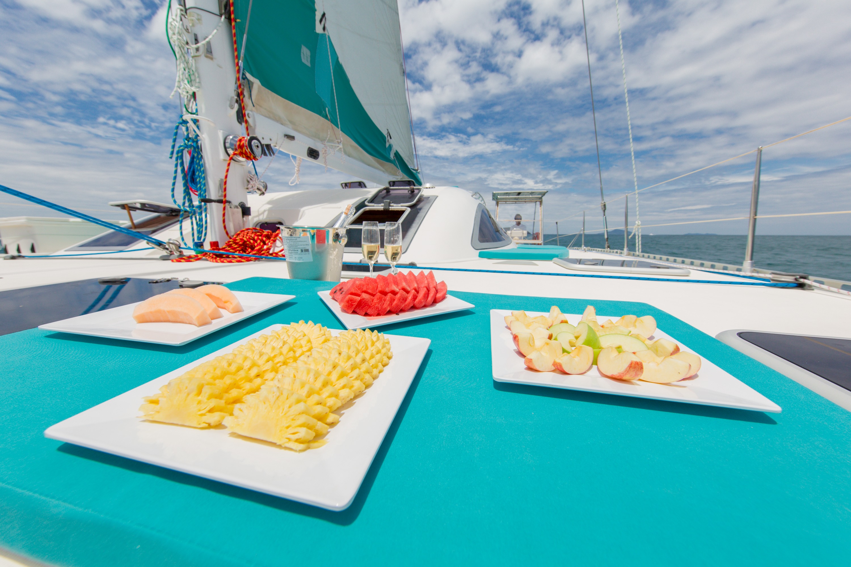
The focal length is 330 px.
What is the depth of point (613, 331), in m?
0.629
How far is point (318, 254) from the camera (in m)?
1.394
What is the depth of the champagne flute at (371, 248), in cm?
116.9
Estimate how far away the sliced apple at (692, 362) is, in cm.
50.2
